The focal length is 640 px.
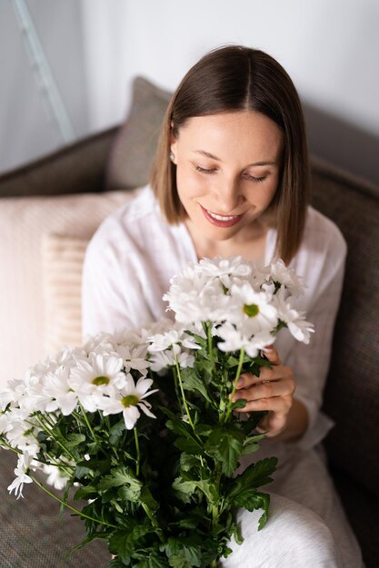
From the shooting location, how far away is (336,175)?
4.63ft

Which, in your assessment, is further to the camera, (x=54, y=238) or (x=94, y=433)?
(x=54, y=238)

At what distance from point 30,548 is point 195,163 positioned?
70 cm

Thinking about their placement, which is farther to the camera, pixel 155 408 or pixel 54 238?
pixel 54 238

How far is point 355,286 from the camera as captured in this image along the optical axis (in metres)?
1.35

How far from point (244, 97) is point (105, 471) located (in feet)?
1.94

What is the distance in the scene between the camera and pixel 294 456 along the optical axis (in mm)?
1367

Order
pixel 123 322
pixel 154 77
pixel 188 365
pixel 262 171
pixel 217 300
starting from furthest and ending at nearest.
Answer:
1. pixel 154 77
2. pixel 123 322
3. pixel 262 171
4. pixel 188 365
5. pixel 217 300

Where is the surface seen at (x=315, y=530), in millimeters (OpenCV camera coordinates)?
(186, 363, 940)

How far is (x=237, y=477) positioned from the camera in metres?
0.88

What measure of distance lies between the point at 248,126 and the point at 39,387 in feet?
1.67

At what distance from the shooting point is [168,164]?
115 centimetres

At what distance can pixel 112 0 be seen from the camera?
2.03 m

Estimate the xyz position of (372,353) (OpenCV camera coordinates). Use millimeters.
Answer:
(379, 144, 1324)

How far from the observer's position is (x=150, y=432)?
37.4 inches

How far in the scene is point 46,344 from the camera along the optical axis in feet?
4.66

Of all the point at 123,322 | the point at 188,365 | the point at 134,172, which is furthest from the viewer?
the point at 134,172

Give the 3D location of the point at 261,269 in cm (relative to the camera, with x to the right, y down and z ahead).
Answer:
(9, -2, 81)

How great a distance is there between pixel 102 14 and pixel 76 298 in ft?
3.84

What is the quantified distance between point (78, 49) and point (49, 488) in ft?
5.46

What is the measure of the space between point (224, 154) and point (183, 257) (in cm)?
33

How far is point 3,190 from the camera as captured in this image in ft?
5.34

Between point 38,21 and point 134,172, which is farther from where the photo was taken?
point 38,21
